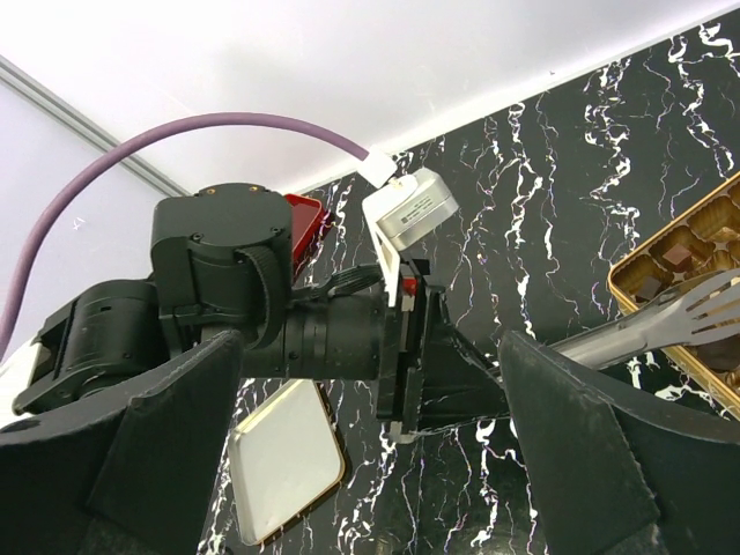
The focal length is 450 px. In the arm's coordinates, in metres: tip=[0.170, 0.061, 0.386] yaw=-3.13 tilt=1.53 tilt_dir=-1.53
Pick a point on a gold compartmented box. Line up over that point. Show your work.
Gold compartmented box: pixel (700, 243)
Going straight down, the gripper lands at: (617, 515)
Gap right in the image ≈ 0.148 m
Gap up in the image ≈ 0.211 m
Image right, in the arm's axes = (cos(yaw), sin(yaw)) = (cos(-3.13), sin(-3.13)) = (-1.000, -0.012)
Image up, in the arm's axes = (-sin(yaw), cos(yaw)) = (0.012, -1.000)
Move = gap right × image right + gap up × image up = 0.148 × (-1.000, -0.012) + 0.211 × (0.012, -1.000) = (-0.145, -0.213) m
Target = tip + move = (0.170, 0.061) + (-0.145, -0.213) = (0.025, -0.152) m
Distance to move = √((-0.145)² + (-0.213)²) = 0.258 m
Already lined up (within 0.02 m)? 0.258 ≥ 0.02, so no
